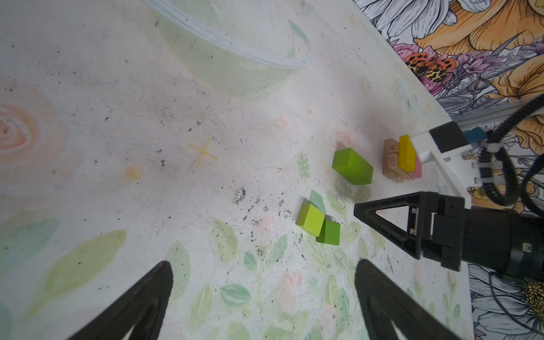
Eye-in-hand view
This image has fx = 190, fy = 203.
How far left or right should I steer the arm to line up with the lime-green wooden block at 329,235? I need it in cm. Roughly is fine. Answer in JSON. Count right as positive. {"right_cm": 9}
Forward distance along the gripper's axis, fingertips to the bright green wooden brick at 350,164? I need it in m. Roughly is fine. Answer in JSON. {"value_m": 0.19}
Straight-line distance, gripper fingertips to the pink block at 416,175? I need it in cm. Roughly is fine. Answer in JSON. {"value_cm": 40}
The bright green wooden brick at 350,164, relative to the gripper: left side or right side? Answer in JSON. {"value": "right"}
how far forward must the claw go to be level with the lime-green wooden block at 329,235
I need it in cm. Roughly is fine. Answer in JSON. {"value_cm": 13}
